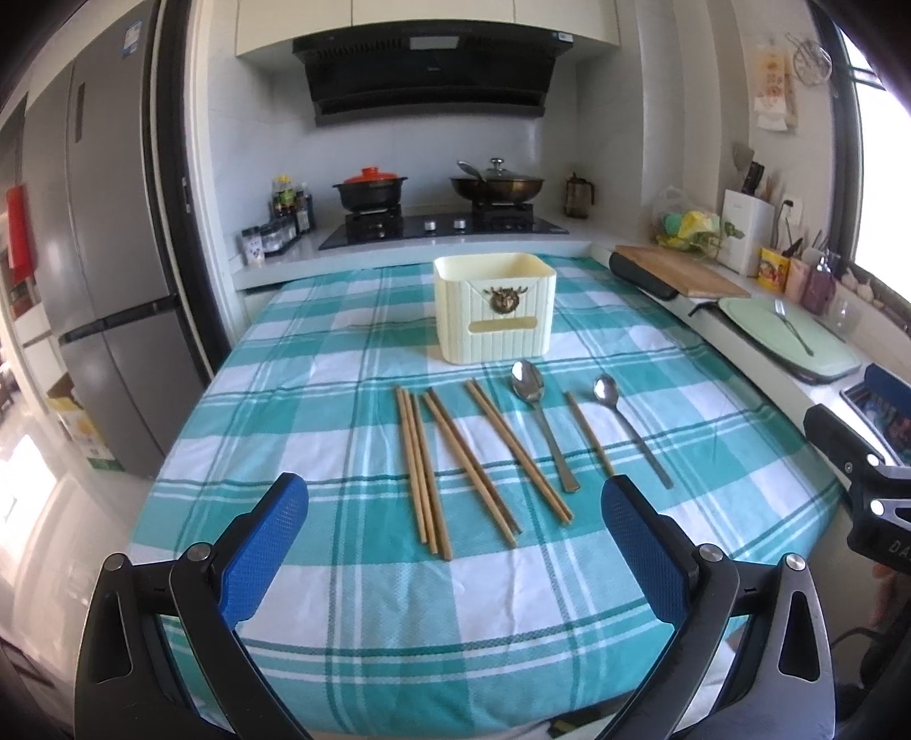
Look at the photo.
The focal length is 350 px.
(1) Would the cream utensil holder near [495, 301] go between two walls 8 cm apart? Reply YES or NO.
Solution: NO
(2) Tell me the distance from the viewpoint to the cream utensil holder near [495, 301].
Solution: Maybe 45.0 cm.
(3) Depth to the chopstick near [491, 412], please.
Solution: The chopstick near [491, 412] sits about 40.7 cm away.
